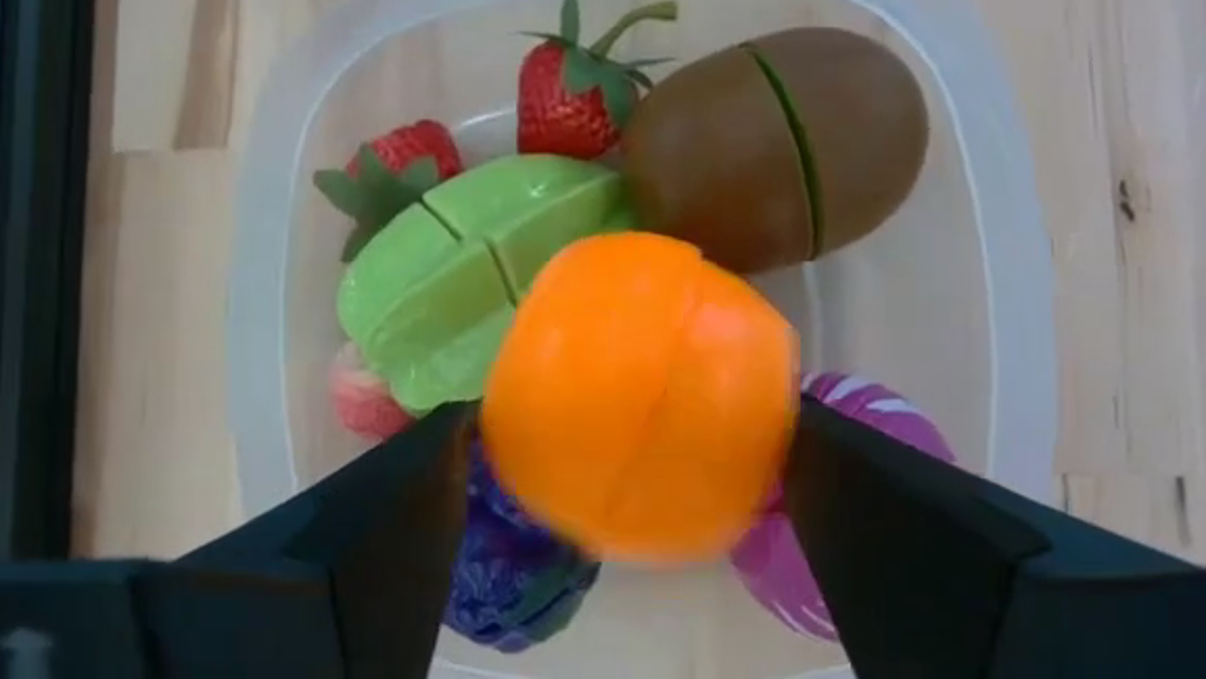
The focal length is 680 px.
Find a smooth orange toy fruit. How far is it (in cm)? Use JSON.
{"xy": [640, 387], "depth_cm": 8.9}
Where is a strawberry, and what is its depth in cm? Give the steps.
Location: (408, 159)
Edges: (342, 210), (453, 142)
Span in pixels = √((453 - 342)² + (210 - 142)²) = 130 px
Real span ≈ 3.3 cm
Distance from the camera = focal length × real span / span in pixels = 680 × 3.3 / 130 = 17.3 cm
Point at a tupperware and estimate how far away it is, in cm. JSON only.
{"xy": [918, 310], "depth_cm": 17.8}
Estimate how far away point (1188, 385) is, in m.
0.168
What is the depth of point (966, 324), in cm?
17.6
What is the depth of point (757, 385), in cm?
9.2
